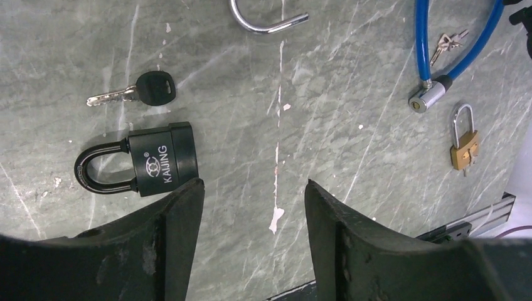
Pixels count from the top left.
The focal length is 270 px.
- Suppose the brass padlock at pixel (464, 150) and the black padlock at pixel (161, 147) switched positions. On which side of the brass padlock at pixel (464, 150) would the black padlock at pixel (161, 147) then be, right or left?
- Right
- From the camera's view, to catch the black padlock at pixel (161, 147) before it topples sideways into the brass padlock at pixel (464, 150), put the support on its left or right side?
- Right
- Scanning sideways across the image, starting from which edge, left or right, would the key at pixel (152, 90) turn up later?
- Right
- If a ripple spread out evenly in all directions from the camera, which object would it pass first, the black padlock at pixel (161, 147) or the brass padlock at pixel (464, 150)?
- The black padlock
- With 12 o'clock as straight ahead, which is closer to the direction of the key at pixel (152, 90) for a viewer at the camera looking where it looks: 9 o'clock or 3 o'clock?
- 9 o'clock
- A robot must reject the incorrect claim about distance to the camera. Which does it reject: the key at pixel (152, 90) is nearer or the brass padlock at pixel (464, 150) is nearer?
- The brass padlock is nearer
